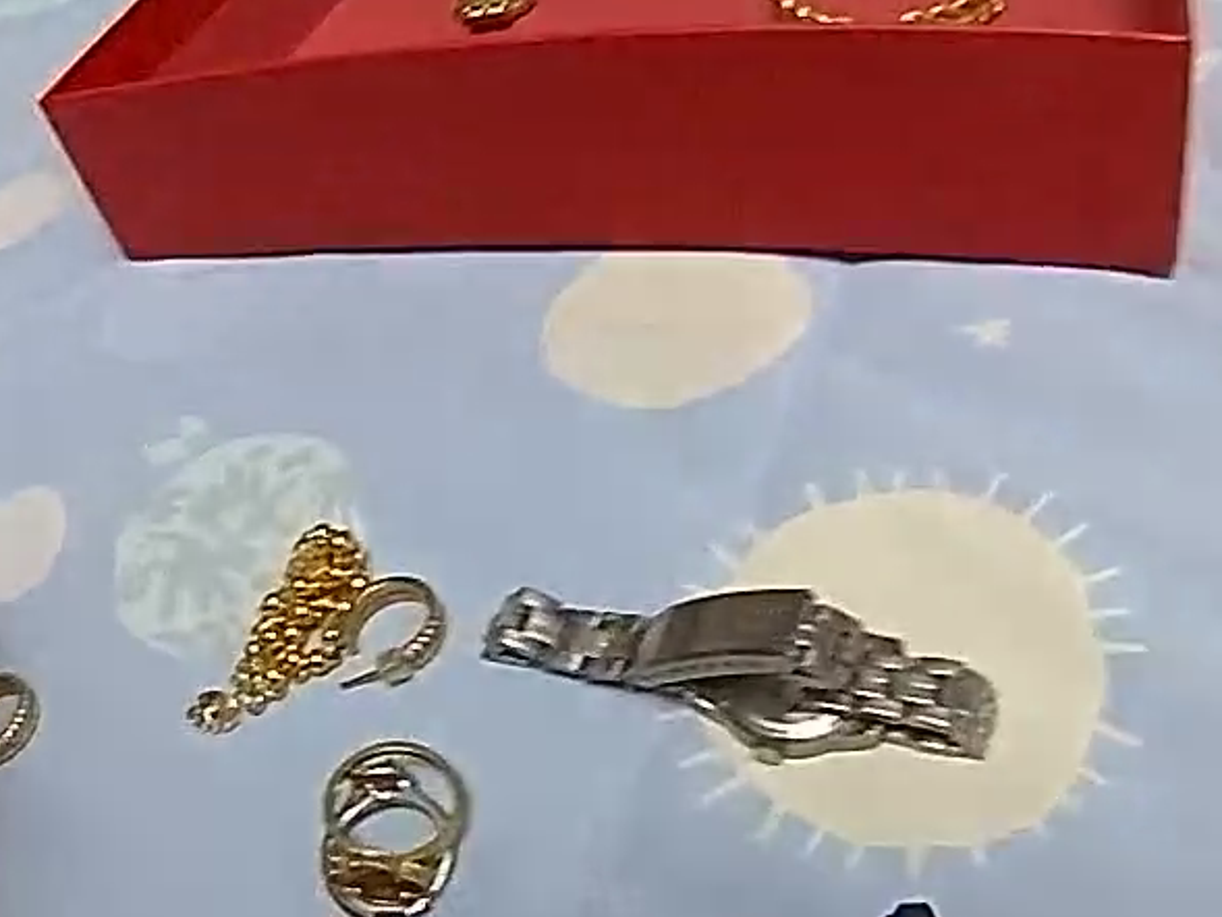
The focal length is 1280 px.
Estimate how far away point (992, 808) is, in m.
0.165
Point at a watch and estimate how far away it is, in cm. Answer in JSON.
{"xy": [772, 675], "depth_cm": 17.7}
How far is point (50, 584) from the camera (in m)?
0.225
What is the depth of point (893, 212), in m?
0.222
